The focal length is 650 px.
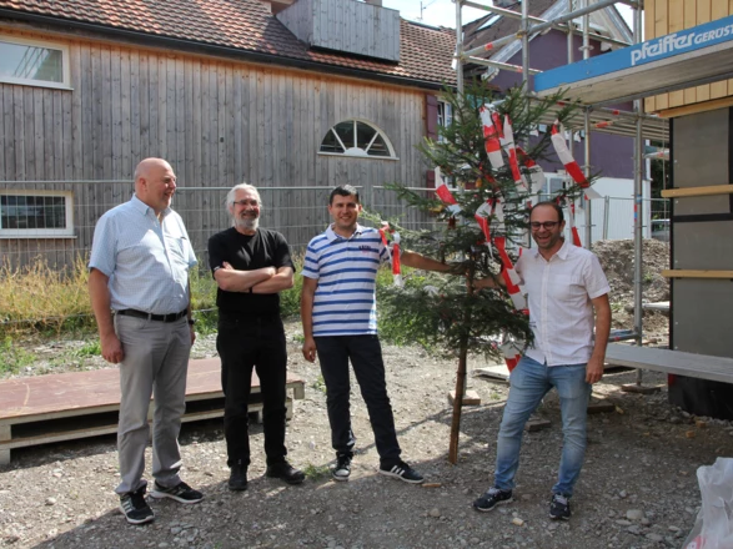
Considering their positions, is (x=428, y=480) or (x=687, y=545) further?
(x=428, y=480)

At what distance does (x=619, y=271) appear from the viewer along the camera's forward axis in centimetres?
1359

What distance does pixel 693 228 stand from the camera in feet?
19.5

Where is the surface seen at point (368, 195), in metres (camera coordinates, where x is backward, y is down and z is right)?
(-12.49, -1.51, 0.05)

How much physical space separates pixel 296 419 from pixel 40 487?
2.11 metres

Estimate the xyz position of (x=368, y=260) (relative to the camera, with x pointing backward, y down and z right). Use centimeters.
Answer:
(-425, -9, 2)

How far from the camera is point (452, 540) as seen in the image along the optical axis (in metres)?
3.56

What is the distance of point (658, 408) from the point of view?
6.05 metres

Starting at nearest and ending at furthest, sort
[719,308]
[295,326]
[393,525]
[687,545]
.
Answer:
[687,545]
[393,525]
[719,308]
[295,326]

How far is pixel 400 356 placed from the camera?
8.28m

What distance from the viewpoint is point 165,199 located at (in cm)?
387

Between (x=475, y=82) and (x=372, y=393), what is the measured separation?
7.08ft

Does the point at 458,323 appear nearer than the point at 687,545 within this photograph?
No

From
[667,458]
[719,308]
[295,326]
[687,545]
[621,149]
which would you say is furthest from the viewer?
[621,149]

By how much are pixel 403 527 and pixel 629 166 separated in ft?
70.0

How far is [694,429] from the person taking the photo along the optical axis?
215 inches

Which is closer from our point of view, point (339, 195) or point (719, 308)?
point (339, 195)

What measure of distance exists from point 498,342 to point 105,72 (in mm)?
10483

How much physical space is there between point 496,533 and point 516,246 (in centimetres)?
180

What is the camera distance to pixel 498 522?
374cm

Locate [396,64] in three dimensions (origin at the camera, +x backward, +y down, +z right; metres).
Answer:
(-16.06, -5.16, 0.73)

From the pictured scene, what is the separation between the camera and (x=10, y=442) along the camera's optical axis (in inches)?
177

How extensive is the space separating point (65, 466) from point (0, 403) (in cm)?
73
